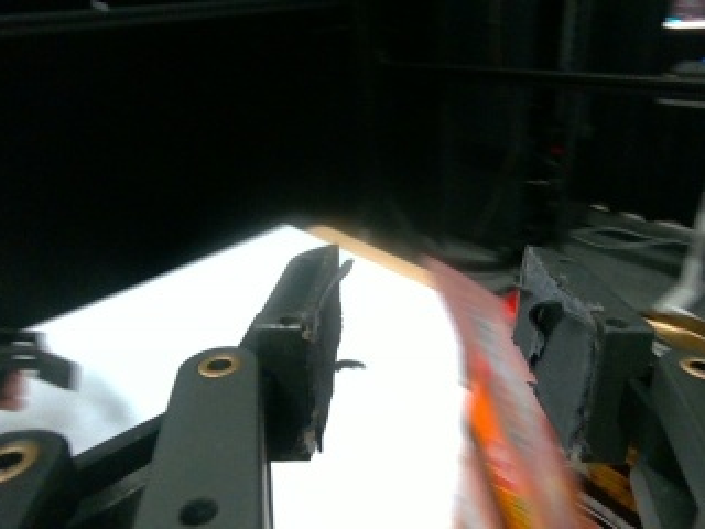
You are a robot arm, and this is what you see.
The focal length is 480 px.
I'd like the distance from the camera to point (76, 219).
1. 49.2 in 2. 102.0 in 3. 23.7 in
1
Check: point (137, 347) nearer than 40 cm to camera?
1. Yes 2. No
2
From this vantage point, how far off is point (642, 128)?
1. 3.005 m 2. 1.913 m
2
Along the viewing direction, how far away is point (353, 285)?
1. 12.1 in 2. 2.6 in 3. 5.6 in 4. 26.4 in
4
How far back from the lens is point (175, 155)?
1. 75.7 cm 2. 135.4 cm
2
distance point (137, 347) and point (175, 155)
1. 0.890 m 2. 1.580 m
1
